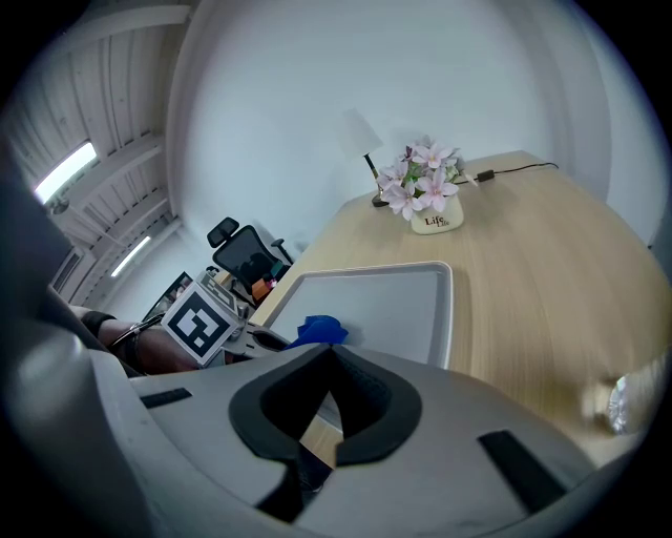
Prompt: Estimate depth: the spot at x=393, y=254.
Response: 35.7 centimetres.

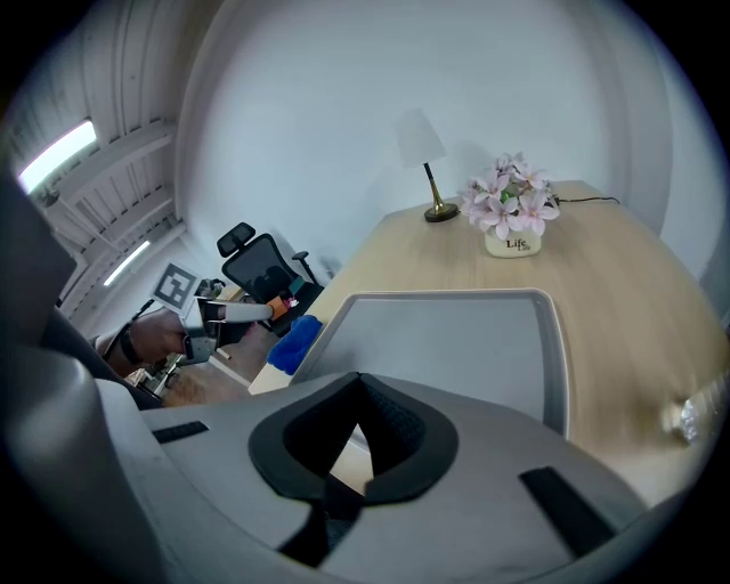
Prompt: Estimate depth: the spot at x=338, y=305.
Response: 45.8 centimetres.

